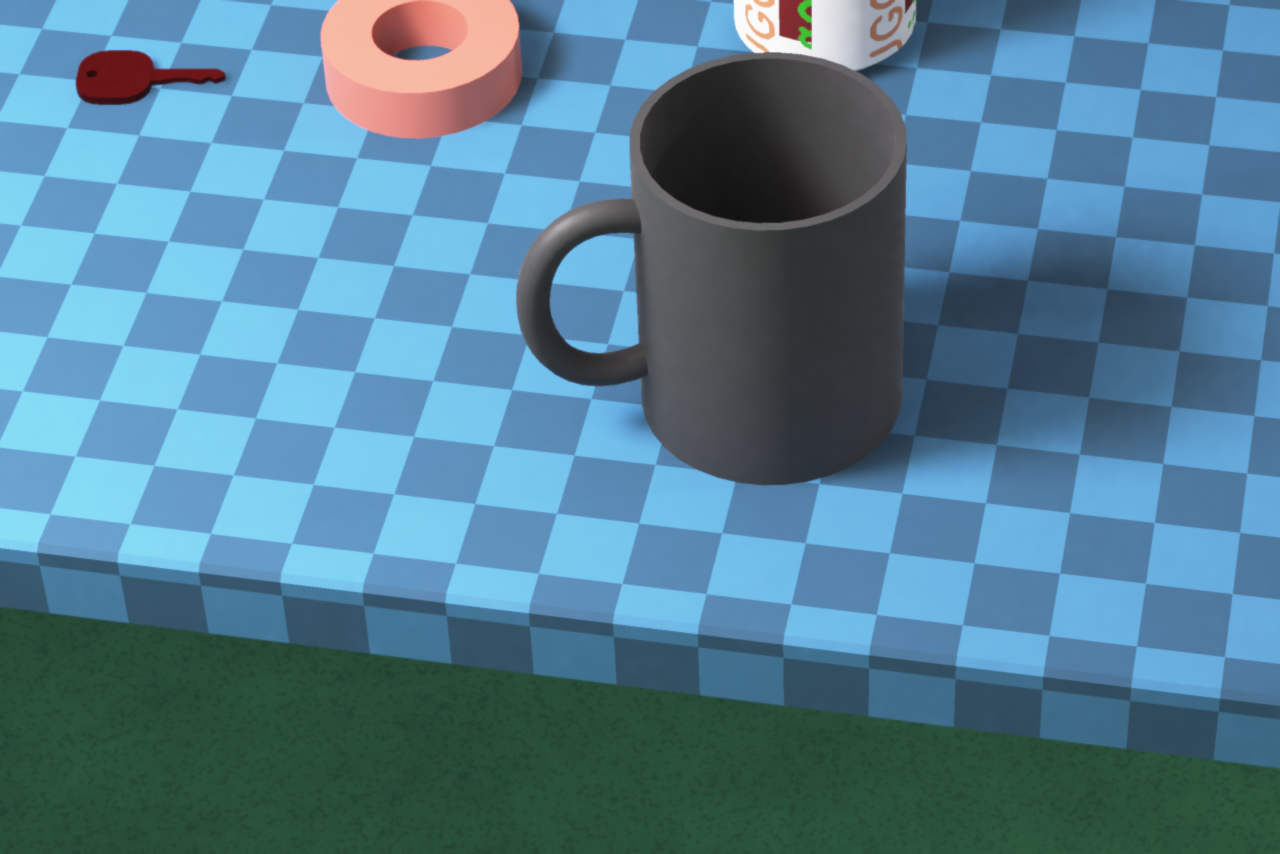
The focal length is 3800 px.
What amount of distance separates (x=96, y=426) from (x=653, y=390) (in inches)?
6.72

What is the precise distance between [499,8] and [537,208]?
0.083 m

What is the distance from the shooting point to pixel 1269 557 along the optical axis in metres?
1.094

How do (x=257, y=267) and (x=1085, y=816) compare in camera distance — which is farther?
(x=1085, y=816)

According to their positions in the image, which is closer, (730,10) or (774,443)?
(774,443)

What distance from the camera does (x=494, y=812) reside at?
6.039 ft

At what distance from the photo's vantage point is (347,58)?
1.243 metres

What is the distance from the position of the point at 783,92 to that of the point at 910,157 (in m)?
0.121

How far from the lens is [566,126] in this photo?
1.244 meters

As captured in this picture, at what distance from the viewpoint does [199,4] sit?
1.298 m

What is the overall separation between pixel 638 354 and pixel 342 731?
79.3 cm

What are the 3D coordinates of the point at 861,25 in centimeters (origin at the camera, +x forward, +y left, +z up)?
(123.8, -7.2, 13.1)

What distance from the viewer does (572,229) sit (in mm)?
1080

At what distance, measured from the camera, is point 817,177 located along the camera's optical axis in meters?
1.134

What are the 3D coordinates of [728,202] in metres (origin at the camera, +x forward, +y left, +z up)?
(1.142, -0.027, 0.068)

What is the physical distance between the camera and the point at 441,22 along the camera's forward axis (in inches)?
49.95

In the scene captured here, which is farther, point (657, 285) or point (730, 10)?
point (730, 10)

